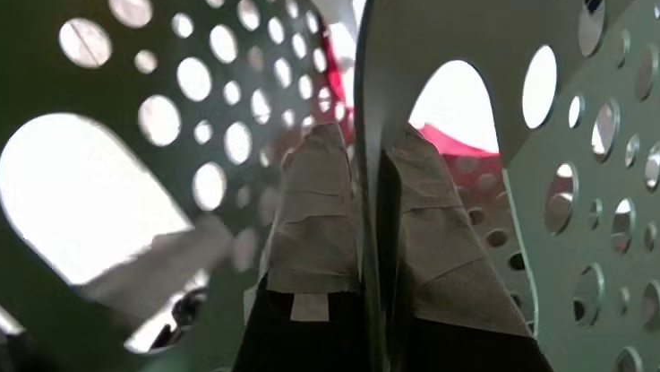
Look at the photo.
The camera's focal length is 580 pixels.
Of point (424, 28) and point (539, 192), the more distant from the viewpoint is point (539, 192).
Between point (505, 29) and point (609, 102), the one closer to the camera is point (505, 29).
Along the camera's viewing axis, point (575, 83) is 18.4 cm out.
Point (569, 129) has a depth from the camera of 18.5 cm.
